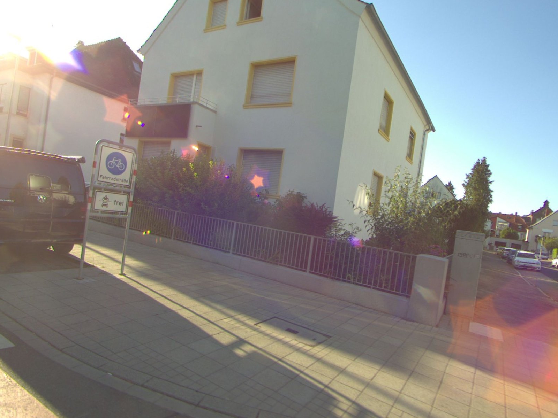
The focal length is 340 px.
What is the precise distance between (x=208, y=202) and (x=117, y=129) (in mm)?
18731

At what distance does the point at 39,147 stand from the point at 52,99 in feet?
9.42

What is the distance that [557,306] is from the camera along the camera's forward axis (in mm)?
10379

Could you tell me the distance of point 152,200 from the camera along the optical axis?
34.7 feet

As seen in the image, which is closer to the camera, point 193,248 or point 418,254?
point 418,254

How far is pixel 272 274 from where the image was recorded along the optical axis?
24.3ft

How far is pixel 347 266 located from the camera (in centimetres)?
680

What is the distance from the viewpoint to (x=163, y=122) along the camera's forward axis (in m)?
12.9

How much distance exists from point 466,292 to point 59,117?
76.7 ft

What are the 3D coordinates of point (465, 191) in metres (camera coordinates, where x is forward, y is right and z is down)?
(55.72, 30.72, -2.74)

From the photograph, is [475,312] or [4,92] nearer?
[475,312]

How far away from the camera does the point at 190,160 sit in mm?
9850

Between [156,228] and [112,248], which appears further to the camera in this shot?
[156,228]

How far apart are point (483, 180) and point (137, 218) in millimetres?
56169

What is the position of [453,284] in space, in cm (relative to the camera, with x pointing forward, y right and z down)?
(676, 351, 146)

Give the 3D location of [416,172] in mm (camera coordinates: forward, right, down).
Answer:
(18478, 7440, -1909)

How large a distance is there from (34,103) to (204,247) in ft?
61.8

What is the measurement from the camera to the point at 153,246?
9.61m

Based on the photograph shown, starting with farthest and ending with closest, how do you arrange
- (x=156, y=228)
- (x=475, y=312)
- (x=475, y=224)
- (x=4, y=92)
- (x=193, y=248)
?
1. (x=4, y=92)
2. (x=475, y=224)
3. (x=156, y=228)
4. (x=193, y=248)
5. (x=475, y=312)

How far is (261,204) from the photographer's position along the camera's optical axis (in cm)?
1090

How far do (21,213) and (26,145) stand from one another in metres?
19.0

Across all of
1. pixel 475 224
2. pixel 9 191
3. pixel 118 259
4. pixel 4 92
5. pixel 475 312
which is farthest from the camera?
pixel 4 92

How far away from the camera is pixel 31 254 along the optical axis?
7.31m
